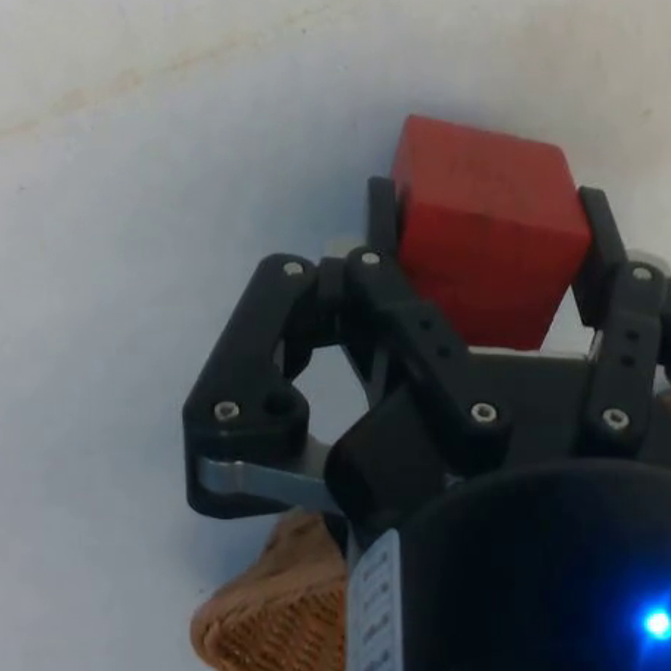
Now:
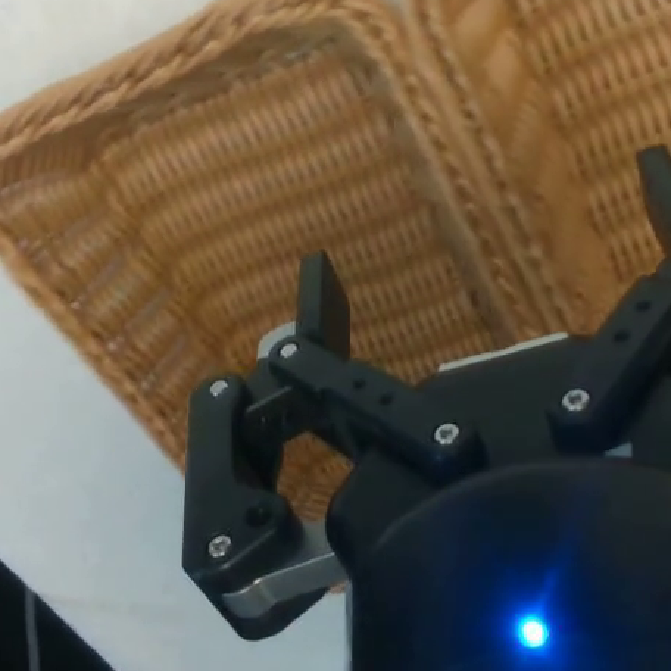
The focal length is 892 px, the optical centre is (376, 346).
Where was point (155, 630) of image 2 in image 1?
out of view
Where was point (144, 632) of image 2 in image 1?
out of view
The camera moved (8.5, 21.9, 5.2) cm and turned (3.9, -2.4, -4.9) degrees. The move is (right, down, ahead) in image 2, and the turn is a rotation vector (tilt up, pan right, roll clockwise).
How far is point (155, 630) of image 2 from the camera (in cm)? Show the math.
Same point in image 1: out of view, so can't triangulate
Estimated depth ≈ 64.5 cm
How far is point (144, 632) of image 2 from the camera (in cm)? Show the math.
Same point in image 1: out of view, so can't triangulate
Estimated depth ≈ 64.8 cm
